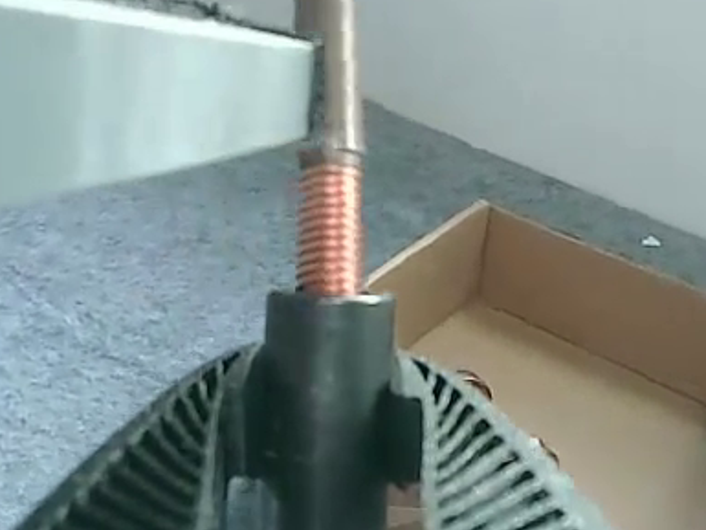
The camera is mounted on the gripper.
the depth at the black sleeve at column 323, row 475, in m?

The camera is 0.115 meters from the black sleeve at column 323, row 475.

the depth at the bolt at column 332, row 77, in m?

The camera is 0.121 meters from the bolt at column 332, row 77.

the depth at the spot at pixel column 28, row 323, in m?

The camera is 0.352 meters from the spot at pixel column 28, row 323.

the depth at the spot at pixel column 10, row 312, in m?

The camera is 0.357 meters from the spot at pixel column 10, row 312.

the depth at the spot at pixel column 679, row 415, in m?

The camera is 0.340 meters from the spot at pixel column 679, row 415.

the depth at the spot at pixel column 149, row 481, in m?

The camera is 0.096 meters from the spot at pixel column 149, row 481.

